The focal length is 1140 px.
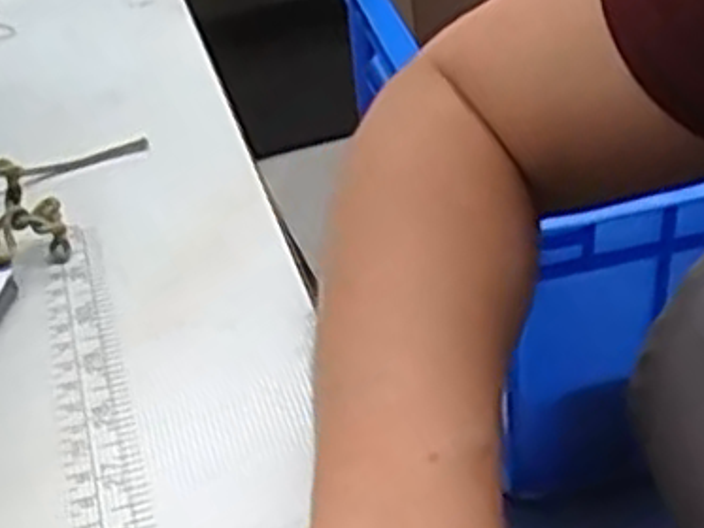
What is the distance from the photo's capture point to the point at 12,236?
16.19 inches

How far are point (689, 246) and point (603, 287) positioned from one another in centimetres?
4.6

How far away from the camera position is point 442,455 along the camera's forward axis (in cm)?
27.7

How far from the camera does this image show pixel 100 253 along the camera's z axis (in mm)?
421

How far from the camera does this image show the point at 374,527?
0.872 ft

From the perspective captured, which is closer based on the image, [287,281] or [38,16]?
[287,281]

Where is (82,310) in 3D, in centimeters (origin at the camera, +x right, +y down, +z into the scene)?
(-9.4, 1.6, 39.5)

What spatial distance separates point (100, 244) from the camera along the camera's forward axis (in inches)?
16.71

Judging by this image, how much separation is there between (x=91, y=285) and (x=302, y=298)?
77 millimetres

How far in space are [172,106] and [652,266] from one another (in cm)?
24.0

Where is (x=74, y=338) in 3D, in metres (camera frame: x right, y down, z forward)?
(-0.093, 0.025, 0.383)

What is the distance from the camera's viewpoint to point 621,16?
31.7 centimetres

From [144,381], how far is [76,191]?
122 millimetres

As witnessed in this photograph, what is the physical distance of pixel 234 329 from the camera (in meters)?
0.38

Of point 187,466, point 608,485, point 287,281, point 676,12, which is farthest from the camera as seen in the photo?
point 608,485

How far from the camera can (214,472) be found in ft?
1.09

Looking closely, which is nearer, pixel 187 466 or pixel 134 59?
pixel 187 466

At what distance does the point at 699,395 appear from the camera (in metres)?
0.26

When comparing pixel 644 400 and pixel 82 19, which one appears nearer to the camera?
pixel 644 400

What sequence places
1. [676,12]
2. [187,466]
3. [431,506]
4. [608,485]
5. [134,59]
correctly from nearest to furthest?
[431,506] → [676,12] → [187,466] → [134,59] → [608,485]

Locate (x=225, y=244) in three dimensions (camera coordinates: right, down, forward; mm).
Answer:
(-46, -7, 417)

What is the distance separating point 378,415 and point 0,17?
0.39 meters
